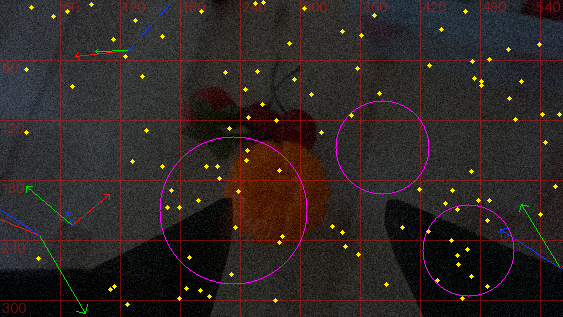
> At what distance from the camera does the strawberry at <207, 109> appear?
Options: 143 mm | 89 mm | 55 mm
143 mm
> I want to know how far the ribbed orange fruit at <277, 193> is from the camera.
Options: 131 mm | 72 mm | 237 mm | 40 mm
131 mm
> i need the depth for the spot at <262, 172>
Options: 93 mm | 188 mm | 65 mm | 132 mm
132 mm
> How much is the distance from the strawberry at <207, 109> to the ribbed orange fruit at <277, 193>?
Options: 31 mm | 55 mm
55 mm
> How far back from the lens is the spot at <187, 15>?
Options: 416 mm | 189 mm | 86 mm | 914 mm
189 mm
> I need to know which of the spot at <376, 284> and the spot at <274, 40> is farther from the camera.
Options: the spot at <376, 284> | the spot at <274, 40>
the spot at <274, 40>
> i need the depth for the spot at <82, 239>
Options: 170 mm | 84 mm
170 mm
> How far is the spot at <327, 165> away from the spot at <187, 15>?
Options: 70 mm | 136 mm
136 mm
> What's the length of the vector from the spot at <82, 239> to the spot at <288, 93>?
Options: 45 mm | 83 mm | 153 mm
153 mm
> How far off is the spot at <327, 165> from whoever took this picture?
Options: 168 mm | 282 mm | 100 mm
168 mm
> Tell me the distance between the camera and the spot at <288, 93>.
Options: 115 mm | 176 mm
176 mm
